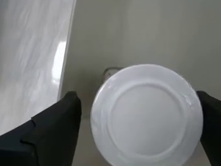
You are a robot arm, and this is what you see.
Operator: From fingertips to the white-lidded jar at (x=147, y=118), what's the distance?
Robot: 0.031 metres
